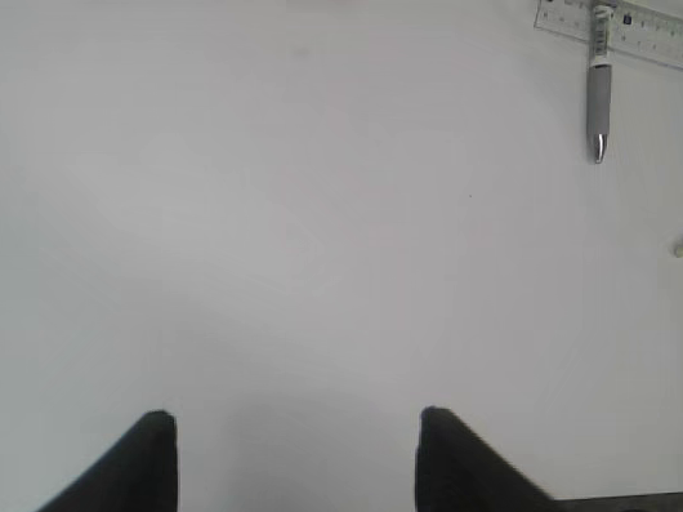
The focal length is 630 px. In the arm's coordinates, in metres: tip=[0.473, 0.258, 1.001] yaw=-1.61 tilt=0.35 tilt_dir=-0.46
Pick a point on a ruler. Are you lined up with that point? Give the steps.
Ruler: pixel (648, 35)
Going straight down, the gripper lands at: (229, 325)
Gap right in the image ≈ 0.246 m
Gap up in the image ≈ 0.171 m
Image right, in the arm's axes = (cos(yaw), sin(yaw)) = (cos(-1.61), sin(-1.61)) = (-0.039, -0.999)
Image up, in the arm's axes = (-sin(yaw), cos(yaw)) = (0.999, -0.039)
Move = gap right × image right + gap up × image up = 0.246 × (-0.039, -0.999) + 0.171 × (0.999, -0.039) = (0.161, -0.252) m
Goal = tip + move = (0.473, 0.258) + (0.161, -0.252) = (0.634, 0.006) m
Distance to move = √(0.161² + (-0.252)²) = 0.299 m
Lined up (within 0.02 m)? 0.299 ≥ 0.02, so no
